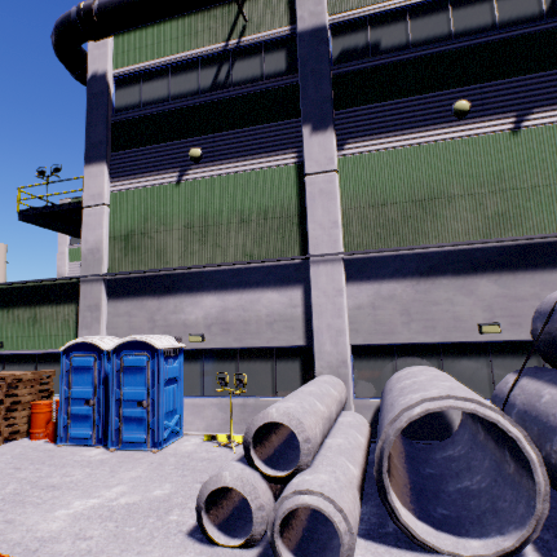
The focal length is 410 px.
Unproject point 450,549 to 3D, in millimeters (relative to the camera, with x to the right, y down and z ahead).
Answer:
(2167, 3442, 5436)

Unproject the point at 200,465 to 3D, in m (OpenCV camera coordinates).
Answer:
(-1.78, 4.23, 9.34)

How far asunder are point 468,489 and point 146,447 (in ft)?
24.5

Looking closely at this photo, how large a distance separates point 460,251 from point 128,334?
1037 centimetres

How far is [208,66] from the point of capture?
14136mm

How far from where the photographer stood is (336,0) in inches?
516

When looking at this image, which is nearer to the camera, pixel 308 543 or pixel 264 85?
pixel 308 543

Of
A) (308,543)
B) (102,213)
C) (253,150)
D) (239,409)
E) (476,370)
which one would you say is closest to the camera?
(308,543)

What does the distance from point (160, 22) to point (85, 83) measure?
417 centimetres

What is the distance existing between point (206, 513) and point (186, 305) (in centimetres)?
785

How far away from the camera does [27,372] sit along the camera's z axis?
41.9 ft

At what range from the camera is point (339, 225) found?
12.0 meters

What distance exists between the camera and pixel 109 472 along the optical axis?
353 inches

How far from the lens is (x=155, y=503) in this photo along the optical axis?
7.24 meters

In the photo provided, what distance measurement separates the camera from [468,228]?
446 inches

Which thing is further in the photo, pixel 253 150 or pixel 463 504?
pixel 253 150

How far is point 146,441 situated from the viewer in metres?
10.6

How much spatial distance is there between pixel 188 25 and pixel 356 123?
24.0 ft

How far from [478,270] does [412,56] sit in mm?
6560

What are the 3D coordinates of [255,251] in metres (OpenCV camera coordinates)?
(-0.75, -0.85, 12.73)

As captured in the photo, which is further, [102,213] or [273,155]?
[102,213]

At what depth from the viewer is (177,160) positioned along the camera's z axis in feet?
45.4

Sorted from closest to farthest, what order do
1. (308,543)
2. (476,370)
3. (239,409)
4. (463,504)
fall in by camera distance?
(308,543), (463,504), (476,370), (239,409)
